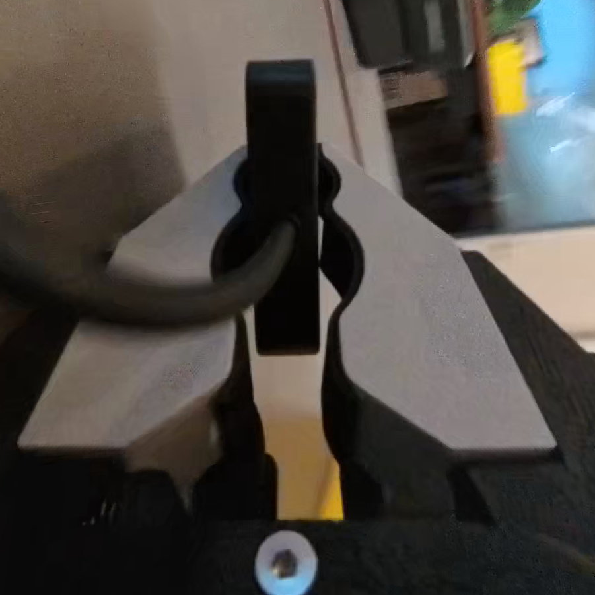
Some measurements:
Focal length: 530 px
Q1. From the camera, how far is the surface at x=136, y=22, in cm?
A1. 12.6

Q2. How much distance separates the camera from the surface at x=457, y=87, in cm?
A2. 148.7

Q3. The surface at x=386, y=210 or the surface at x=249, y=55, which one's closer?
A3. surface at x=386, y=210

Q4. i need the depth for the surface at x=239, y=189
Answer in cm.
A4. 11.1

